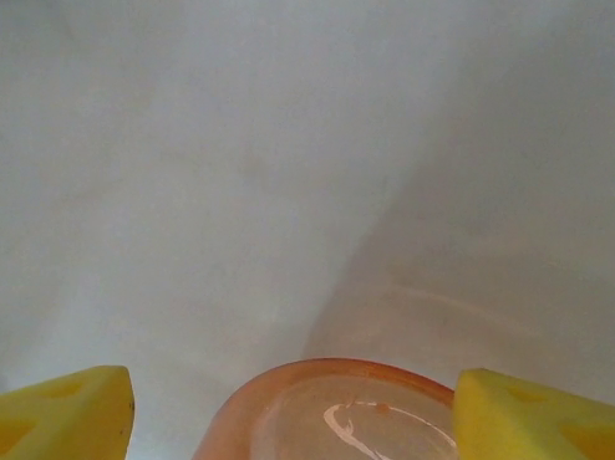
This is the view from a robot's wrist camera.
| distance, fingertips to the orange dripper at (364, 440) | 4.7 cm |
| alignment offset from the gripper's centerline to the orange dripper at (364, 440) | 1.9 cm to the right, then 3.9 cm down |
